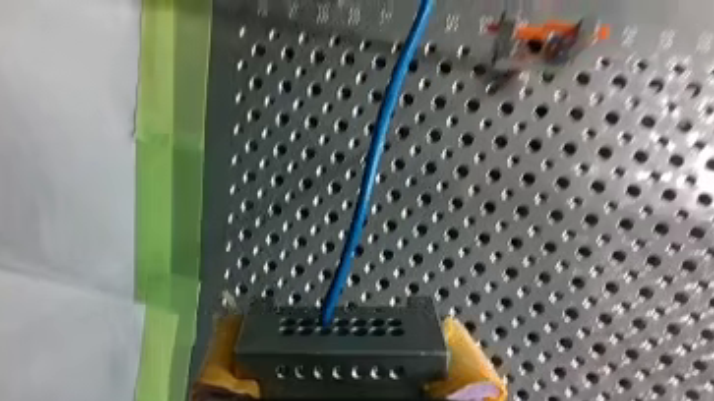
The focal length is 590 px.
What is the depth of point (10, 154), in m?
0.443
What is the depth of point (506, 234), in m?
0.375
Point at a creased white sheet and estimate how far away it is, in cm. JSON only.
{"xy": [20, 197], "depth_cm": 44.9}
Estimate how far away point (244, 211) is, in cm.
41.0
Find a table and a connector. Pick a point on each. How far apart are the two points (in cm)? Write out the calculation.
Table: pixel (604, 295), depth ≈ 37.1 cm
Connector: pixel (343, 335), depth ≈ 11.8 cm
Gap across the image ≈ 16.8 cm
Depth gap = 37.1 - 11.8 = 25.3 cm
Straight-line distance = √(gap across the image² + depth gap²) = √(16.8² + 25.3²) = 30.4 cm
